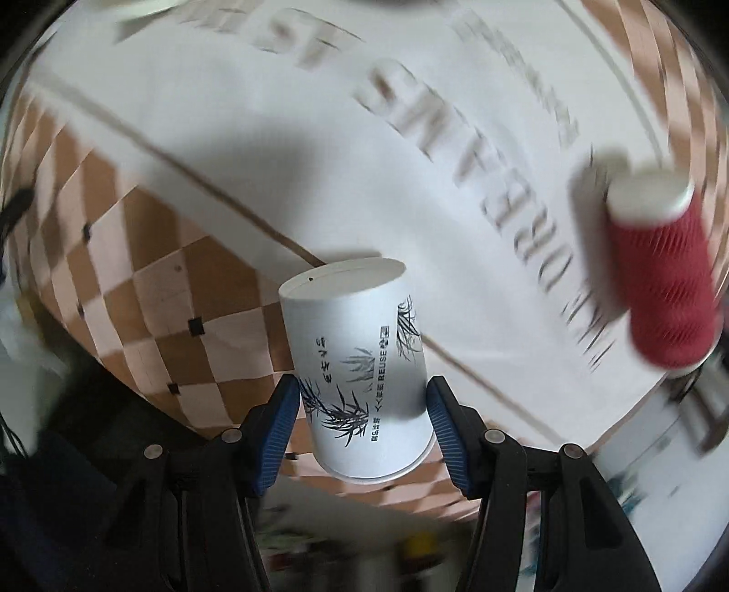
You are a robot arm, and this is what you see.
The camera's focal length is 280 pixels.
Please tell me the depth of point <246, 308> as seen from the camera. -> roughly 18.2 centimetres
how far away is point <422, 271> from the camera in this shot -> roughly 16.6 centimetres
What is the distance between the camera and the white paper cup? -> roughly 10.1 centimetres
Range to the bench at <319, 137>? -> roughly 12.7 centimetres
